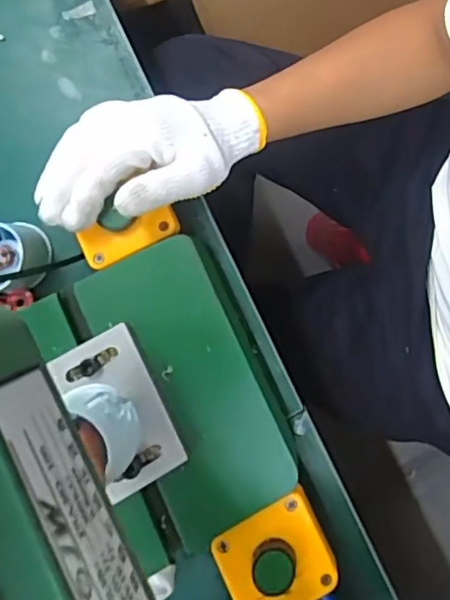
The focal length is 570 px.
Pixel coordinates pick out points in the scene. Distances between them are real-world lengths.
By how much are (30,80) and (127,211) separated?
0.639ft

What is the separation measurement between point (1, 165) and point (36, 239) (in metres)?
0.07

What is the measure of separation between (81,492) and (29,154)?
1.280 ft

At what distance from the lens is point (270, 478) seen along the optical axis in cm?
44.1

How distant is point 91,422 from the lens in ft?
1.10

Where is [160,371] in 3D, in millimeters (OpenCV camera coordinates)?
(-41, 42, 432)

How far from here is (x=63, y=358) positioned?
427 mm

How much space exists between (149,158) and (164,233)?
5.9 cm

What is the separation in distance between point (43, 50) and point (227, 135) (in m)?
0.19

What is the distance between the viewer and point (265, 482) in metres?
0.44

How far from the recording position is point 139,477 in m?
0.43

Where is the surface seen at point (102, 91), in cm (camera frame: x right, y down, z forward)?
(-10.9, -18.4, 49.1)

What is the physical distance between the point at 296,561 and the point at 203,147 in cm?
28.8

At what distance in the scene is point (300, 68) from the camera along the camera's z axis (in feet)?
1.52

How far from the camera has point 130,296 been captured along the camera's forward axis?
1.431 ft

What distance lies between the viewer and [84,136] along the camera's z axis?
0.42 m

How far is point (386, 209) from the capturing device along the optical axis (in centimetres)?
62.1

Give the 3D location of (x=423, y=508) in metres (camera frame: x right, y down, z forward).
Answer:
(0.407, 0.399, 1.252)
